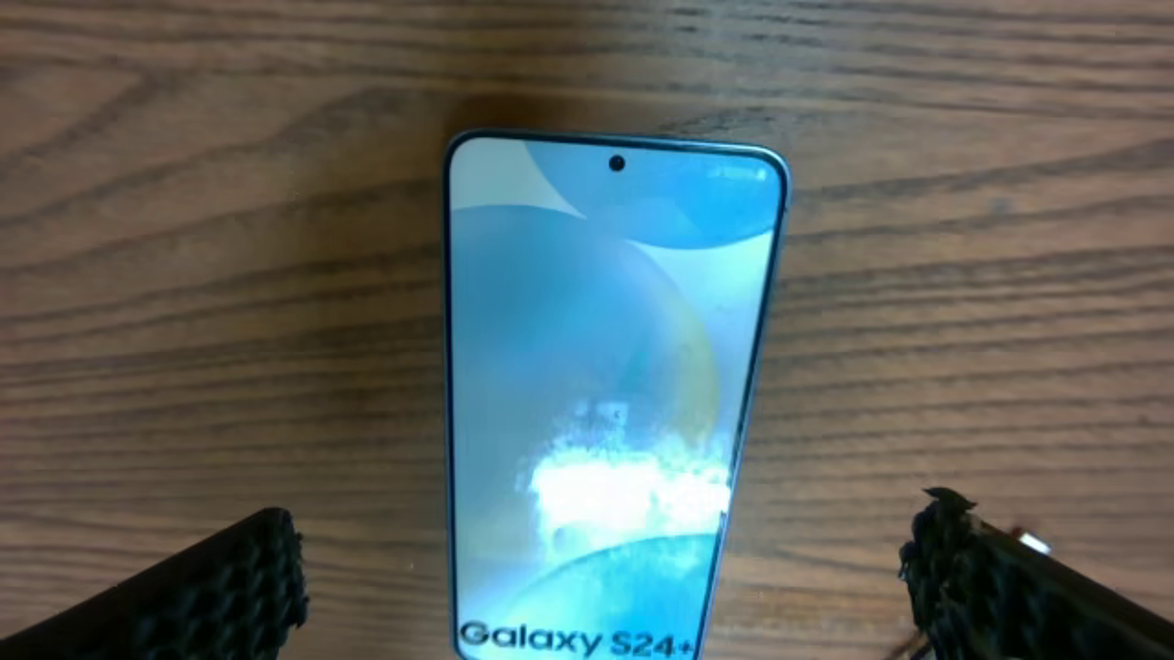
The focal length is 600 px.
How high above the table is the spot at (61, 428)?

roughly 0 millimetres

